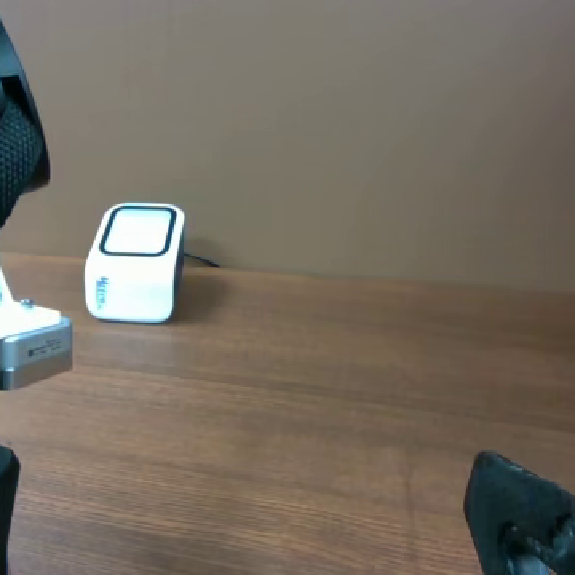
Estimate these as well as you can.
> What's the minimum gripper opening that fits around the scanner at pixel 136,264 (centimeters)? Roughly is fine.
10 centimeters.
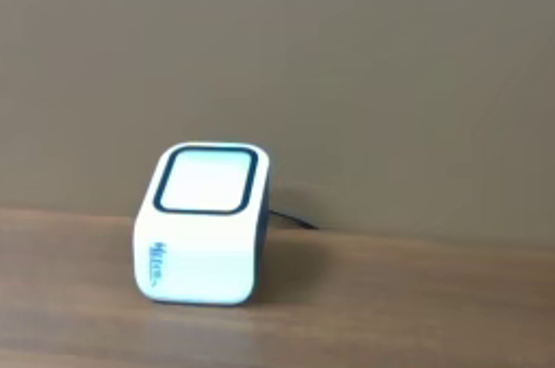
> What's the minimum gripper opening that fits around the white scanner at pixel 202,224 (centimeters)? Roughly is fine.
9 centimeters.
